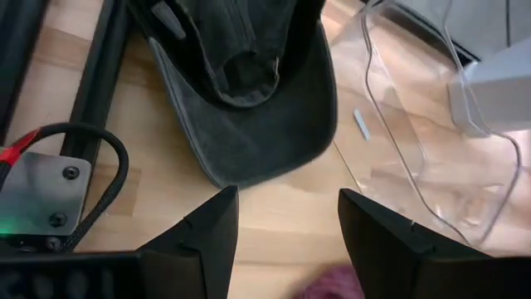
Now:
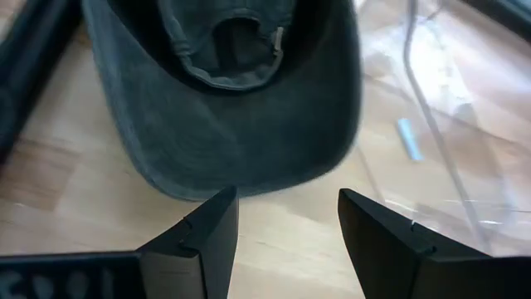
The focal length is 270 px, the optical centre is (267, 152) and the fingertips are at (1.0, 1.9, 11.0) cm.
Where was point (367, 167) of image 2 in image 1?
[337, 147]
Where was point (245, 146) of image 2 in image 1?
[259, 146]
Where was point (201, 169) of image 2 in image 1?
[232, 165]
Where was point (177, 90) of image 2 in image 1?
[212, 112]
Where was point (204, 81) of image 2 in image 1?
[231, 104]
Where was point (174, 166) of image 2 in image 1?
[221, 168]
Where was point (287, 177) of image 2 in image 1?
[289, 164]
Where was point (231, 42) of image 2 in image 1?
[236, 67]
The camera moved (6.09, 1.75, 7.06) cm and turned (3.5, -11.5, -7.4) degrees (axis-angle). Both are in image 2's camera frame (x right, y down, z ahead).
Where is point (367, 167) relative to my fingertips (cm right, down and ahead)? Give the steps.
Match in image 1: (337, 147)
Lens distortion: small
With the camera's turn undone = (337, 147) rotated by (-3.5, 11.5, 7.4) degrees = (398, 177)
Disparity in x = 398 - 367 = 31 px
Pixels from centre = 398 - 267 = 131 px
Depth = (focal length · move right - pixels from centre · move ahead) / disparity = (270 · 6.09 - 131 · 7.06) / 31 = (1644.3 - 924.86) / 31 = 719.44 / 31 = 23.2 cm
Right of the camera = (x - centre x) · depth / focal length = (367 - 267) · 23.2 / 270 = 8.6 cm
Down from the camera = (y - centre y) · depth / focal length = (167 - 152) · 23.2 / 270 = 1.3 cm
From the fingertips = (right, down, depth) - fingertips = (8.6, 1.3, 23.2) - (1.0, 1.9, 11.0) = (7.6, -0.6, 12.2) cm
Would the fingertips close on that exact spot? no
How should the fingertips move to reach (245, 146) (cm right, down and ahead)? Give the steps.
Match in image 1: (259, 146)
Lens distortion: small
With the camera's turn undone = (259, 146) rotated by (-3.5, 11.5, 7.4) degrees = (313, 165)
Disparity in x = 313 - 245 = 68 px
Pixels from centre = 313 - 267 = 46 px
Depth = (focal length · move right - pixels from centre · move ahead) / disparity = (270 · 6.09 - 46 · 7.06) / 68 = (1644.3 - 324.76) / 68 = 1319.54 / 68 = 19.4 cm
Right of the camera = (x - centre x) · depth / focal length = (245 - 267) · 19.4 / 270 = -1.6 cm
Down from the camera = (y - centre y) · depth / focal length = (146 - 152) · 19.4 / 270 = -0.4 cm
From the fingertips = (right, down, depth) - fingertips = (-1.6, -0.4, 19.4) - (1.0, 1.9, 11.0) = (-2.6, -2.3, 8.4) cm
Would the fingertips close on that exact spot? no
